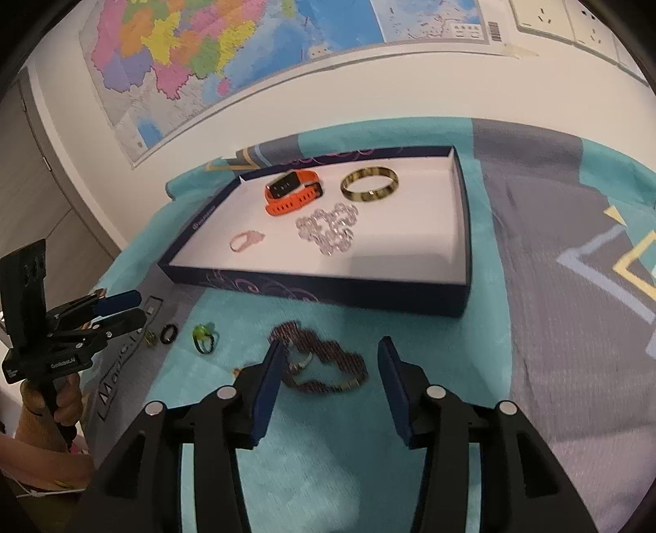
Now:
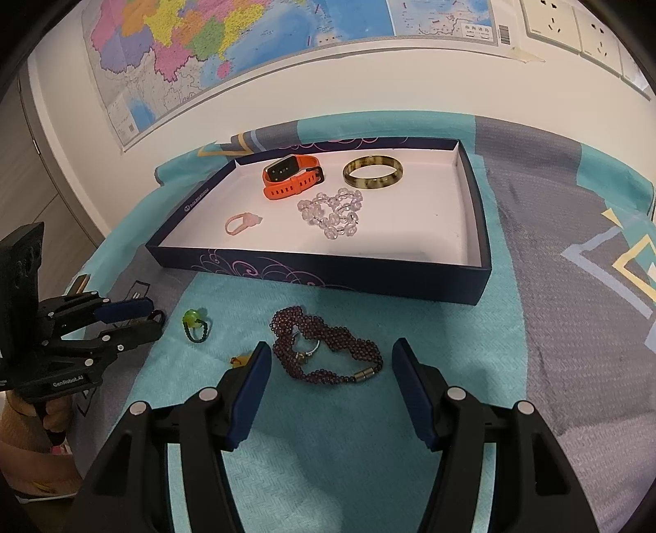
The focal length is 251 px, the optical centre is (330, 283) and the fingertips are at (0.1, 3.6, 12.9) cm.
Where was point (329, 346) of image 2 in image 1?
[320, 358]
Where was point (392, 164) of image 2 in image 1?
[389, 175]
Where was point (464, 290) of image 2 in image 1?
[448, 304]
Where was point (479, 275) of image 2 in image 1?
[461, 289]
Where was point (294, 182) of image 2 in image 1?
[293, 199]
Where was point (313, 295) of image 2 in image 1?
[308, 310]
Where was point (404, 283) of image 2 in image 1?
[389, 299]
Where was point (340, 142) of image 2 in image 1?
[338, 155]
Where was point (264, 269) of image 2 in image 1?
[263, 287]
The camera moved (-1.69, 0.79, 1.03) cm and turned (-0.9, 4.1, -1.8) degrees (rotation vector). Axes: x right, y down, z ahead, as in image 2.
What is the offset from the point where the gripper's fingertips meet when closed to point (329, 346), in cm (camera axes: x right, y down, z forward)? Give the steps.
Same point in image 1: (320, 358)
Lens distortion: small
With the camera's turn undone = (320, 358) rotated by (0.9, -4.1, 1.8) degrees = (300, 354)
Shift in x = 300 − 329 = -29 px
Pixels from centre = 300 − 330 = -30 px
Depth = (focal length × move right − pixels from centre × move ahead) / shift = (251 × (-1.69) − (-30) × 1.03) / (-29) = (-424.19 − (-30.9)) / (-29) = -393.29 / (-29) = 13.6 cm
Right of the camera = (x − centre x) × depth / focal length = (329 − 330) × 13.6 / 251 = -0.1 cm
Down from the camera = (y − centre y) × depth / focal length = (346 − 283) × 13.6 / 251 = 3.4 cm
Offset = (right, down, depth) − fingertips = (-0.1, 3.4, 13.6) − (0.1, 3.6, 12.9) = (-0.2, -0.2, 0.7) cm
Would the fingertips close on that exact spot? maybe
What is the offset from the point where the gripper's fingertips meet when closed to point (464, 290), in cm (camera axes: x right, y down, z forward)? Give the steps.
Same point in image 1: (448, 304)
Lens distortion: too large to triangulate
Depth by eye ≈ 12.1 cm
Right of the camera ≈ 7.2 cm
Down from the camera ≈ 0.4 cm
Offset = (right, down, depth) − fingertips = (7.2, 0.4, 12.1) − (0.1, 3.6, 12.9) = (7.1, -3.2, -0.8) cm
Would the fingertips close on that exact spot? no
